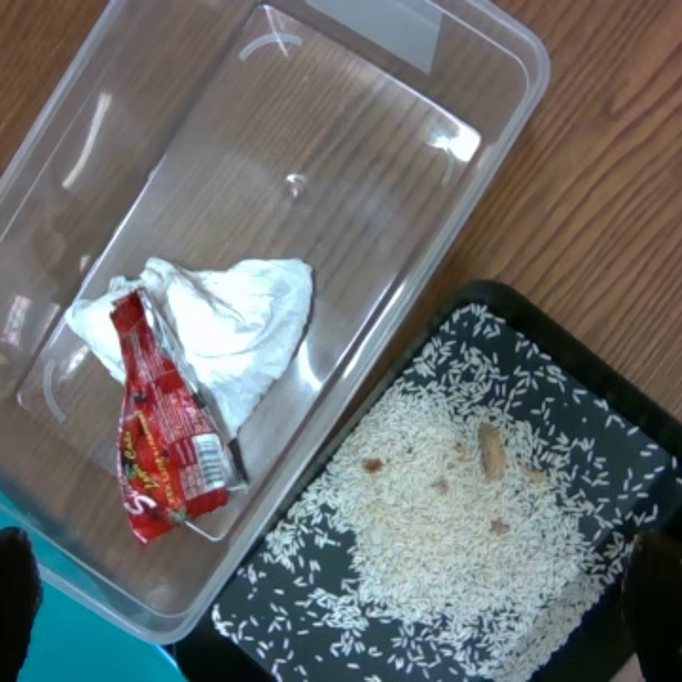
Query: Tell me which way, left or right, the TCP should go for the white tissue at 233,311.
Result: Left
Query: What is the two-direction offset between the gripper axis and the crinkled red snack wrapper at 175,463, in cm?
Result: Left 8.6 cm, then down 13.4 cm
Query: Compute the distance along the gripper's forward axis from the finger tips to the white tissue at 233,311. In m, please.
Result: 0.250 m
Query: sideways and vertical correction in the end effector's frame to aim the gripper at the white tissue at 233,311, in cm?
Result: Left 5.5 cm, then down 5.9 cm
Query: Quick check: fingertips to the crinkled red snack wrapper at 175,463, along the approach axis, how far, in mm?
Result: 210 mm
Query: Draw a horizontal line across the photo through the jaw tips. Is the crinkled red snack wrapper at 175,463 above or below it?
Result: Above
